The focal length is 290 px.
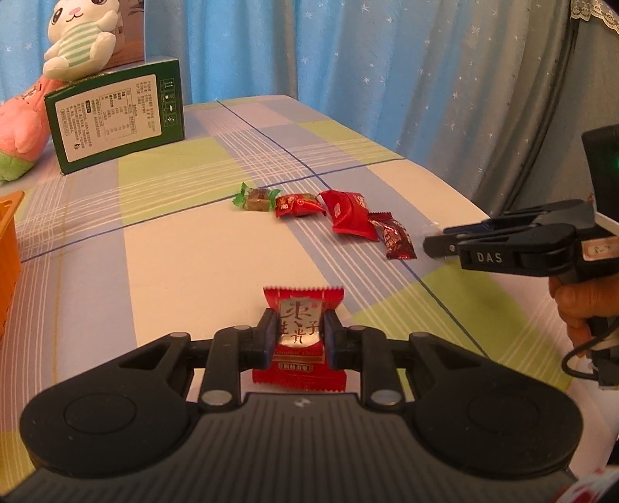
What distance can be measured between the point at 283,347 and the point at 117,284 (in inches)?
6.05

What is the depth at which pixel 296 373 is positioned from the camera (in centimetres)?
14.0

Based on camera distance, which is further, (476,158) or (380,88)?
(476,158)

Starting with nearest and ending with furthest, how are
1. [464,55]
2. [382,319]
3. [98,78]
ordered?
[382,319] < [98,78] < [464,55]

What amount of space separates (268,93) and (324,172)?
1.516 feet

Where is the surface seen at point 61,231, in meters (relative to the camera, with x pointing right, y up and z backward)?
(-0.257, 0.014, -0.229)

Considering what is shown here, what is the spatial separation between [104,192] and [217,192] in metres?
0.146

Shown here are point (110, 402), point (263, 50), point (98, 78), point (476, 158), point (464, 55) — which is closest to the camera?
point (110, 402)

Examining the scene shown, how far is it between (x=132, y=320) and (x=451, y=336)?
235mm

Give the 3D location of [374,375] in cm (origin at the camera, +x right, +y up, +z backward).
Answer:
(1.9, -3.5, -7.0)

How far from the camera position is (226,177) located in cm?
32.1

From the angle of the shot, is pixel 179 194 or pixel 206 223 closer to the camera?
pixel 206 223

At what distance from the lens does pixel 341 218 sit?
254 mm

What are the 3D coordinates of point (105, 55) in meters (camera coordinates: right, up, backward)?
(-0.272, 0.262, -0.263)

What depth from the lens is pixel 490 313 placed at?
20.6 centimetres

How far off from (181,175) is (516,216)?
1.172 feet

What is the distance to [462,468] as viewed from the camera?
35 millimetres

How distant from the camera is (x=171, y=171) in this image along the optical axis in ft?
1.061

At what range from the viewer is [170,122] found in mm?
369

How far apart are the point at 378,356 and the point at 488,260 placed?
0.132m

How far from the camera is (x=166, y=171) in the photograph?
32.2cm

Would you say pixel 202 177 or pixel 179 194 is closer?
pixel 179 194

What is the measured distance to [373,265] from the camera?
0.240m
